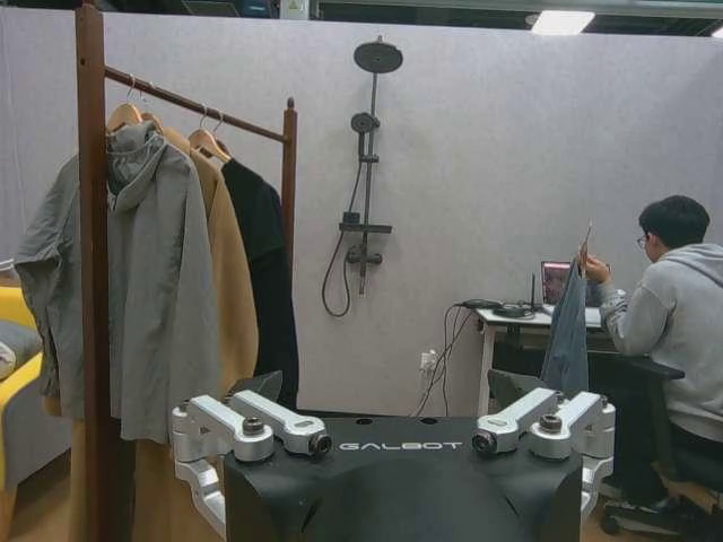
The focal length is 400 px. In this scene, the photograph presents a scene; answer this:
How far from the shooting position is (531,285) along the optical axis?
81.50 inches

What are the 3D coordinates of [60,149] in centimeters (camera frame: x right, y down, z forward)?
(-161.2, -68.9, 219.5)

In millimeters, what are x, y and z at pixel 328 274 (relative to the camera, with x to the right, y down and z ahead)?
(-107, 14, 2136)

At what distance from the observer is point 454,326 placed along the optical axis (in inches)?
82.36

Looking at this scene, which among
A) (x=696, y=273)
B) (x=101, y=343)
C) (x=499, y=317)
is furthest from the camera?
(x=499, y=317)

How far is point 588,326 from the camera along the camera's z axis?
1.632 m

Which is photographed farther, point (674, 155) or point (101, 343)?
point (674, 155)

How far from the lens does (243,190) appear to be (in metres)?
0.959

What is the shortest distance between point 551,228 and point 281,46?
5.538 feet

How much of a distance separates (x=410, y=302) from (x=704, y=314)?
3.975 ft

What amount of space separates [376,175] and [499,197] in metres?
0.648

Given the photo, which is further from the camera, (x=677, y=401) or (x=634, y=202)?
(x=634, y=202)

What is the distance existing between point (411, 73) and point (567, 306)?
137.7 cm

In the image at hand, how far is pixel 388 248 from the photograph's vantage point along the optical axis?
210.4cm

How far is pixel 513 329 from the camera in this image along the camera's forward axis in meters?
1.741

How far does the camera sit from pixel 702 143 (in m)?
1.941

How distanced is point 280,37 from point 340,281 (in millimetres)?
1307

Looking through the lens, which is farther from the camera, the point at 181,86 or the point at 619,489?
the point at 181,86

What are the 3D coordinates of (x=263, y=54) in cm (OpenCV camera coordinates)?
(-43.7, -113.3, 204.5)

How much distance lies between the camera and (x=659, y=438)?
1.259 m

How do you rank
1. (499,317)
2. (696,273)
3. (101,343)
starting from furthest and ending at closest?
(499,317) > (696,273) > (101,343)

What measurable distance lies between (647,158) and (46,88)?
3176 millimetres

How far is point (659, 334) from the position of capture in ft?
4.079
